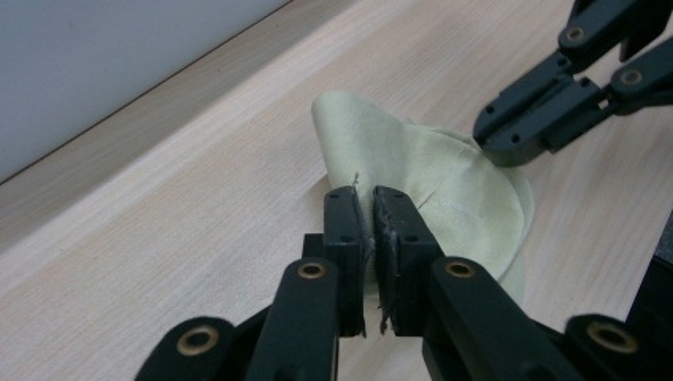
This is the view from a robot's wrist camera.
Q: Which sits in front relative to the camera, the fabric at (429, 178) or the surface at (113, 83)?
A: The fabric at (429, 178).
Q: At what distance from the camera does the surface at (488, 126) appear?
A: About 13.3 cm.
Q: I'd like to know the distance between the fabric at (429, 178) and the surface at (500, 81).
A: About 11.6 cm.
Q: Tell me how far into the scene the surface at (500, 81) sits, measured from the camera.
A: About 21.0 cm.
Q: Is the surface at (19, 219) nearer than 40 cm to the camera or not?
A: Yes.
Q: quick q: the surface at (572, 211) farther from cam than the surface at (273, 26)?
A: No.
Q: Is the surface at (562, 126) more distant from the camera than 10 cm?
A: Yes.
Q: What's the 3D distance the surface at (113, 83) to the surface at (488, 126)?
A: About 16.9 cm.
